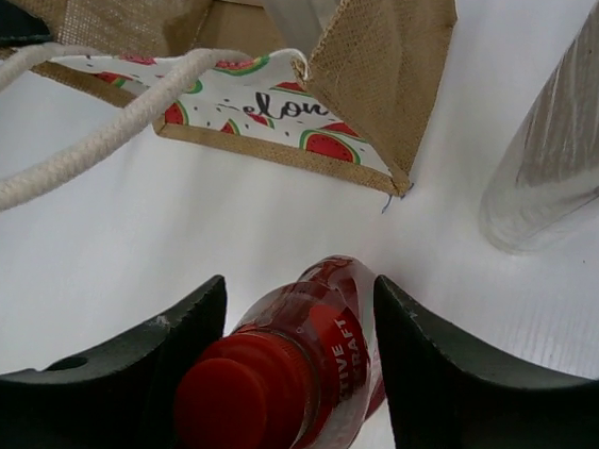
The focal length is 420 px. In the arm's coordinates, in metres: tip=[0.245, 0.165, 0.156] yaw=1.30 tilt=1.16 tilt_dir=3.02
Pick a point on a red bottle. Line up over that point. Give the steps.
Red bottle: pixel (282, 393)
Where the gripper would land: (366, 309)
Error right in the picture ≈ 0.014 m, after correcting for the viewing angle (in raw pixels, the point is left of the landing spot)
Error up in the picture ≈ -0.030 m
Picture right, in the arm's axes = (cos(yaw), sin(yaw)) = (cos(1.30), sin(1.30)) = (0.267, 0.964)
Picture up, in the arm's axes = (-sin(yaw), cos(yaw)) = (-0.964, 0.267)
Move = error right × picture right + error up × picture up = 0.014 × (0.267, 0.964) + (-0.030) × (-0.964, 0.267) = (0.033, 0.005) m
Target = tip + move = (0.245, 0.165) + (0.033, 0.005) = (0.278, 0.170) m
Length of the move = √(0.033² + 0.005²) = 0.033 m
Lined up before the move (within 0.02 m)? 0.033 ≥ 0.02, so no
